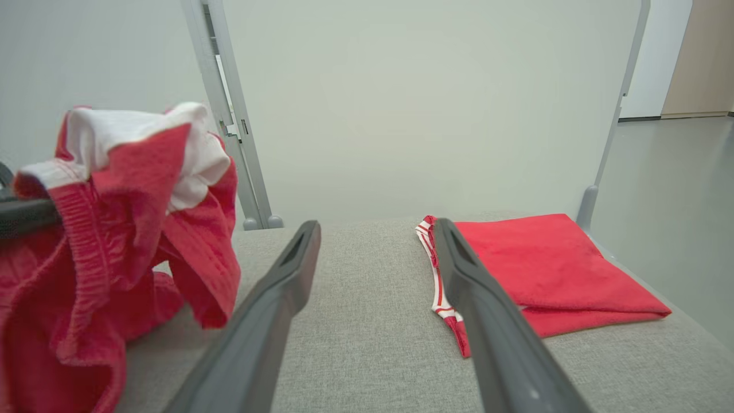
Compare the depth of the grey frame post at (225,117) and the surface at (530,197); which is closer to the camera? grey frame post at (225,117)
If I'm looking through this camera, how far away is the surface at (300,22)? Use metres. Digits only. 0.609
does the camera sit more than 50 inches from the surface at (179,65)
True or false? False
